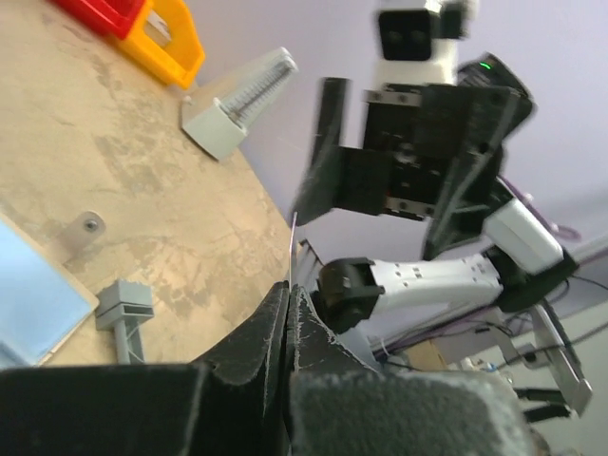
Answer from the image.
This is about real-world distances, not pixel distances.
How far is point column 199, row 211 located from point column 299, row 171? About 12.1 inches
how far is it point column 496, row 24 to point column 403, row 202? About 21.1 inches
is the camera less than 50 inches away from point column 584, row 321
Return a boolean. False
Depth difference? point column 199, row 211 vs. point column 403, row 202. About 9.0 inches
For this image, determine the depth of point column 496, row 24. About 24.7 inches
